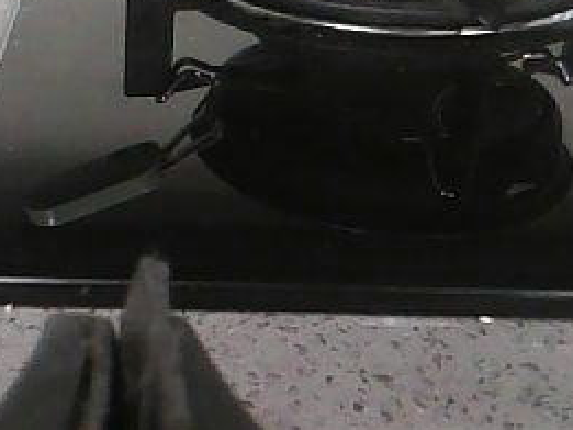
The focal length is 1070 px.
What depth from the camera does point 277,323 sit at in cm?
24.2

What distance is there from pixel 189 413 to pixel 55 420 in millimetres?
12

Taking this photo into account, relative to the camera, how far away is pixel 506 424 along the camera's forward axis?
22.2 centimetres

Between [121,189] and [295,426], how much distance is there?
94 millimetres

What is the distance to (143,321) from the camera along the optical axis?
0.397 feet

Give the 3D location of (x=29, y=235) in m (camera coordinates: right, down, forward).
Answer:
(-0.063, 0.005, 0.259)

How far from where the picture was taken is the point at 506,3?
0.39m

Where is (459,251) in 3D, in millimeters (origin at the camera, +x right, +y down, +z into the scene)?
(41, 8, 269)

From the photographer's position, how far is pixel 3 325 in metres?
0.23

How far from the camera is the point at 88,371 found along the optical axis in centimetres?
10.8

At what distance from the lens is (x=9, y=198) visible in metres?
0.27

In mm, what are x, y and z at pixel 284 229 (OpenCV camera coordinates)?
(-1, 4, 271)

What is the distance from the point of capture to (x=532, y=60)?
0.38 meters

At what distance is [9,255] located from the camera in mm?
251
